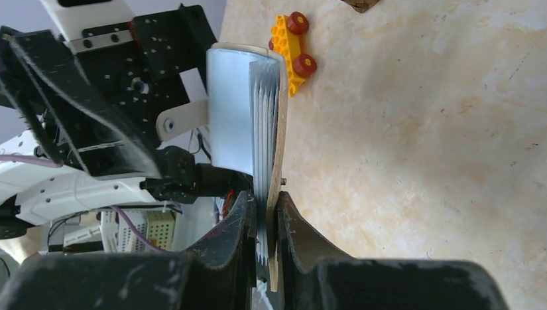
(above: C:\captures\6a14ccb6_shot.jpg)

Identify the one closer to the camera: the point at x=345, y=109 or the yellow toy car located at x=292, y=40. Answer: The point at x=345, y=109
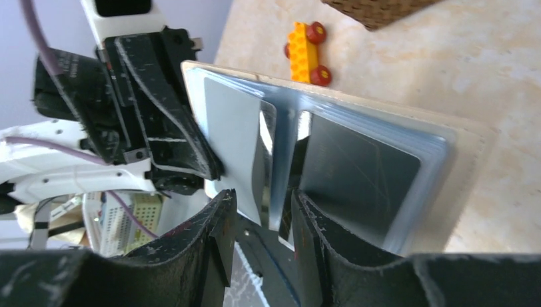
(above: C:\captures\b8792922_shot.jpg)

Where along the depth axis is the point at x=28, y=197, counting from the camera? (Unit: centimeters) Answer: 41.8 cm
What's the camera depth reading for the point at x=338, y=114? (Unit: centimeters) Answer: 12.0 cm
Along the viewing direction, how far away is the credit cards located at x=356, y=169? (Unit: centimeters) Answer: 12.1 cm
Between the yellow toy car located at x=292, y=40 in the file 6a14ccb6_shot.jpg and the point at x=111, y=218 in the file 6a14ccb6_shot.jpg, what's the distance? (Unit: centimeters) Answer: 102.2 cm
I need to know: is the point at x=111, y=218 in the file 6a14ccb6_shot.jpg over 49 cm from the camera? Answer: Yes
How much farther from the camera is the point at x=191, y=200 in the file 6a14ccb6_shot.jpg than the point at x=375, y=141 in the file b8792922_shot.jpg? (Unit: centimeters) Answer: 37.9 cm
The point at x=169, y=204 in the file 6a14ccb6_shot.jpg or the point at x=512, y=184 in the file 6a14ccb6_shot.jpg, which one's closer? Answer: The point at x=512, y=184 in the file 6a14ccb6_shot.jpg
